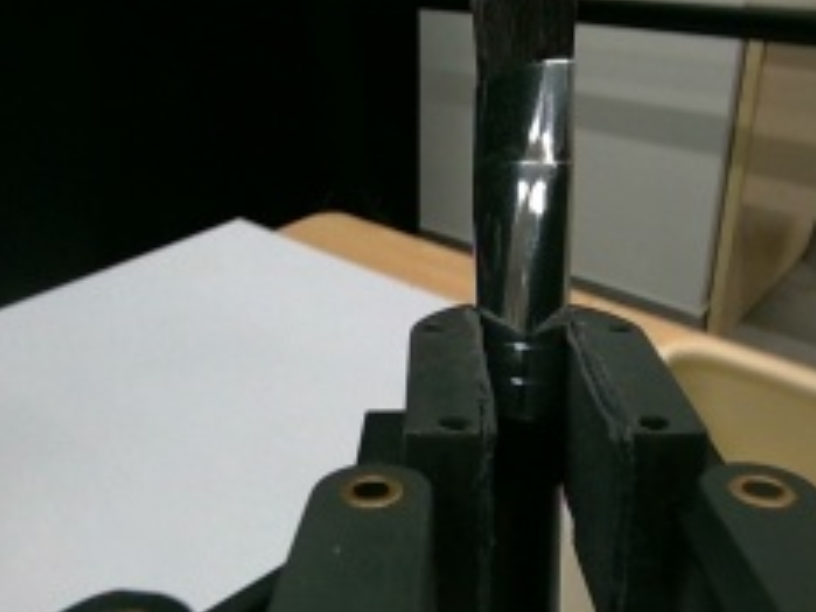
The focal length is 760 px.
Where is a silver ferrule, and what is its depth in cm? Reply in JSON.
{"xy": [523, 99], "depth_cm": 8.2}
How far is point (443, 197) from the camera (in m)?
1.916
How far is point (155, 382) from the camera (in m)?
0.439
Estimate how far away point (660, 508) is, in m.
0.071
